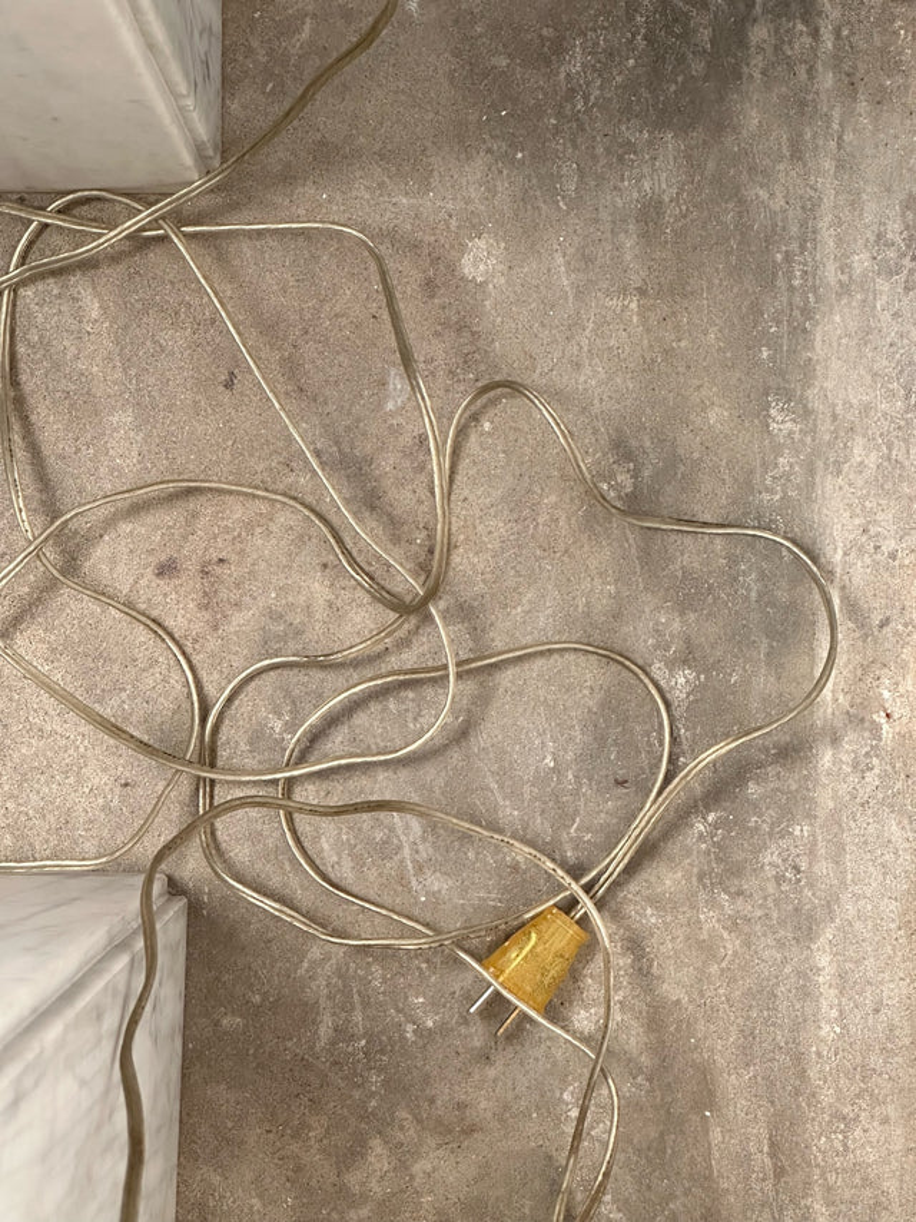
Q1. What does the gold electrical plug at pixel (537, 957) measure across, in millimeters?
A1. Probably around 25 millimeters.

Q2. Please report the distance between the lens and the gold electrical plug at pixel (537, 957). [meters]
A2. 0.507 meters or so.

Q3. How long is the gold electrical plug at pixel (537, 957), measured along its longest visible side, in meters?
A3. 0.049 meters or so.

